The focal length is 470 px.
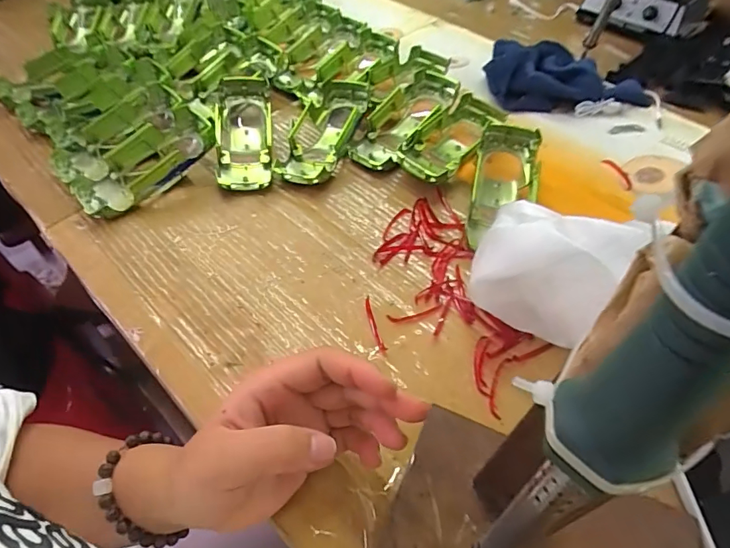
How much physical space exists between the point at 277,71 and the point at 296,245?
246 mm

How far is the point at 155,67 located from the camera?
0.516m

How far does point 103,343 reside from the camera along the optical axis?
1.004 meters

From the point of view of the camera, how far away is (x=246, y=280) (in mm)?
362

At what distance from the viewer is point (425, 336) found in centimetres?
33.8

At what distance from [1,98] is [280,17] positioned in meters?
0.351

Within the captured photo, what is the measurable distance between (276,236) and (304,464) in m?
0.228

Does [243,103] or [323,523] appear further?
[243,103]

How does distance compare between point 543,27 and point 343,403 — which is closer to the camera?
point 343,403

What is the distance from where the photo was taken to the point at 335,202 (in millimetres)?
417

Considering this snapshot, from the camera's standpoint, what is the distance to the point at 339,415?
0.255 m

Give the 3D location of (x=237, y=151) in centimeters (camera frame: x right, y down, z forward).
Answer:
(-12.9, -12.3, 46.1)

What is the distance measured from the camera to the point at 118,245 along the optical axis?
380 mm

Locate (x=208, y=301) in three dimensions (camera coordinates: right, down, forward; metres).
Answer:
(-0.119, 0.021, 0.347)

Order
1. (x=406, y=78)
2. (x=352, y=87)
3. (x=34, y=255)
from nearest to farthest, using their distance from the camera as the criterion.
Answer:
(x=352, y=87), (x=406, y=78), (x=34, y=255)

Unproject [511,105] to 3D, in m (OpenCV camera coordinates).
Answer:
(0.159, -0.183, 0.517)

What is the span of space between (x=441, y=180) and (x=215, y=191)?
0.685 feet

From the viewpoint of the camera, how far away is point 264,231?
398 mm

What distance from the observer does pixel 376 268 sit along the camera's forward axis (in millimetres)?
374

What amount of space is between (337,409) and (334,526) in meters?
0.066

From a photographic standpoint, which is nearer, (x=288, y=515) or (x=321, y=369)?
(x=321, y=369)

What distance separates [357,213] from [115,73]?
31.8 cm

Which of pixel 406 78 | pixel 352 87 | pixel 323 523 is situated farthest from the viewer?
pixel 406 78
